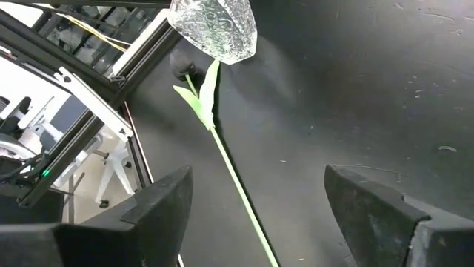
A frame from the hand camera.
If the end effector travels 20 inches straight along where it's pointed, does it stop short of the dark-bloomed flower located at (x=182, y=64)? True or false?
False
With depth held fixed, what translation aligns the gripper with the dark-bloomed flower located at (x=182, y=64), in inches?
Left 3.6 inches, then up 1.1 inches
